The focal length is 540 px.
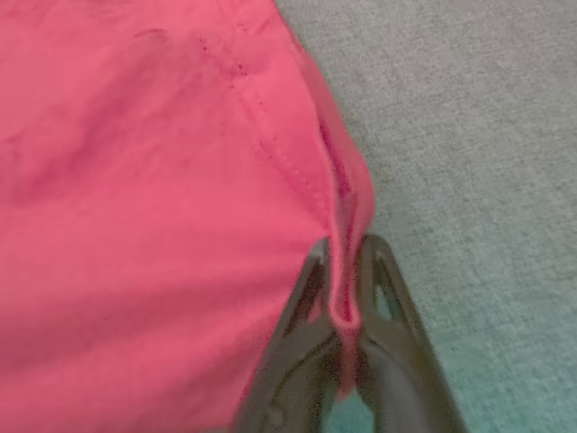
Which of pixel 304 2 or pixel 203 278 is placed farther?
pixel 304 2

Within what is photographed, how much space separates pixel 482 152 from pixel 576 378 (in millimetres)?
69

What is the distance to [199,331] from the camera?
124 mm

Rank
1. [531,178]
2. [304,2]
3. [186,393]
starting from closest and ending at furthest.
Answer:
[186,393]
[531,178]
[304,2]

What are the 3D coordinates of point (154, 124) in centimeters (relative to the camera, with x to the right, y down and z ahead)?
(-3.9, -2.7, 16.4)

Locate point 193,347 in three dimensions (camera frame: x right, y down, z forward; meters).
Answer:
(-0.021, 0.029, 0.122)

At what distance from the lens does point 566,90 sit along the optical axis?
16.7cm

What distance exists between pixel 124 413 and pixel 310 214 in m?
0.061

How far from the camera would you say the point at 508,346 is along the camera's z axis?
4.90 inches

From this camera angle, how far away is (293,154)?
144mm

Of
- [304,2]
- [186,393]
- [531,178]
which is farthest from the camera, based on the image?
[304,2]

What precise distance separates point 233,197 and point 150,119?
4.2 centimetres

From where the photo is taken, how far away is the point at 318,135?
14.1 centimetres

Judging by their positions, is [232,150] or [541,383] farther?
[232,150]

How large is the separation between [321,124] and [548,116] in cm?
7.5

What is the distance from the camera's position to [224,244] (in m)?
0.135

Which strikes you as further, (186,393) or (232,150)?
(232,150)

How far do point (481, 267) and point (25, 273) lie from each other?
11.4cm

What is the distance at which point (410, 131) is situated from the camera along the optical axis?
0.165 metres

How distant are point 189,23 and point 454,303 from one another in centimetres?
14.0

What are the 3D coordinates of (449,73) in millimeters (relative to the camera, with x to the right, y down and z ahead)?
(54, -48, 177)

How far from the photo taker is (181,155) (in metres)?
0.156

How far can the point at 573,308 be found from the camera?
127 millimetres
